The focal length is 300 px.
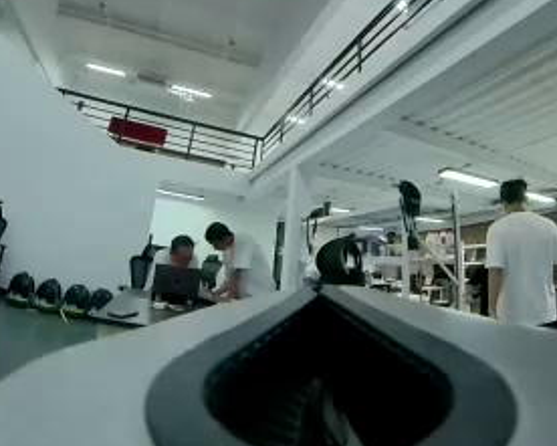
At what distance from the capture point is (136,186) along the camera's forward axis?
13.101 feet

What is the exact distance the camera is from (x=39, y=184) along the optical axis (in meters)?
3.42

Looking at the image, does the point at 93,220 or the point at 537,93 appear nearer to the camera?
the point at 537,93

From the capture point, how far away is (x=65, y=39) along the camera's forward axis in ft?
18.86

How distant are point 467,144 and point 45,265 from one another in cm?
527.5

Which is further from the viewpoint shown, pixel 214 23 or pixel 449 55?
pixel 214 23

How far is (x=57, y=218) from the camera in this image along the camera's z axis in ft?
11.51

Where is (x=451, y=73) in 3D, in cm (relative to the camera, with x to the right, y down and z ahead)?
(119.2, -98.2, 171.5)

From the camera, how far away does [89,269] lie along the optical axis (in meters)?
3.65

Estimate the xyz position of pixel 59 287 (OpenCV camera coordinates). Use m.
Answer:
(-2.613, 0.885, 3.393)

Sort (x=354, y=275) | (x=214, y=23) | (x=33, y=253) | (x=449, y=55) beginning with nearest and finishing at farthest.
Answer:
1. (x=354, y=275)
2. (x=449, y=55)
3. (x=33, y=253)
4. (x=214, y=23)

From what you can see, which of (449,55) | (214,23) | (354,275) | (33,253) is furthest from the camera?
(214,23)

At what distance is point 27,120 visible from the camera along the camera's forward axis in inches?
131.80

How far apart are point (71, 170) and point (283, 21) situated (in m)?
4.48

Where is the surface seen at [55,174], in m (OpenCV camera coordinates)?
(-2.897, -0.486, 3.515)

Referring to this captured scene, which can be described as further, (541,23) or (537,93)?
(537,93)

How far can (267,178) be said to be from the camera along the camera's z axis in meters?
4.80

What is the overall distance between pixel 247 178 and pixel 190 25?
11.221ft

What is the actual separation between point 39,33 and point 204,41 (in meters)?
4.20

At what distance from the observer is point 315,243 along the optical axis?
3.76 m

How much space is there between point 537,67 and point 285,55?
414.6 centimetres

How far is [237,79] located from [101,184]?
464.1cm

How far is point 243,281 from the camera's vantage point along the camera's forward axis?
7.417 ft
